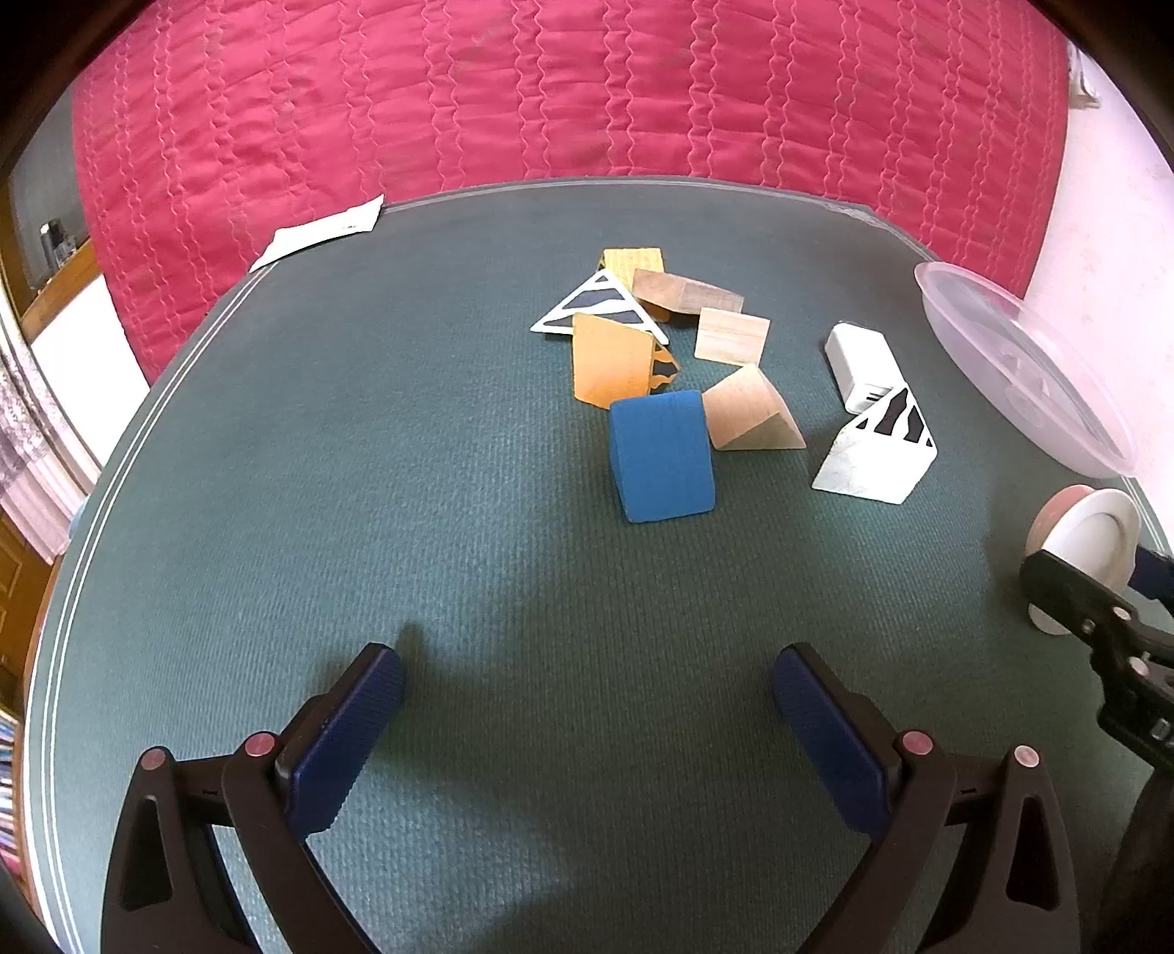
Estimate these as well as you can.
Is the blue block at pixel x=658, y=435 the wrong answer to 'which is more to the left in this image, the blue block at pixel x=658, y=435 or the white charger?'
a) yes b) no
b) no
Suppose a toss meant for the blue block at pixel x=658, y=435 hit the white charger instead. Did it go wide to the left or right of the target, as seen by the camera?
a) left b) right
b) right
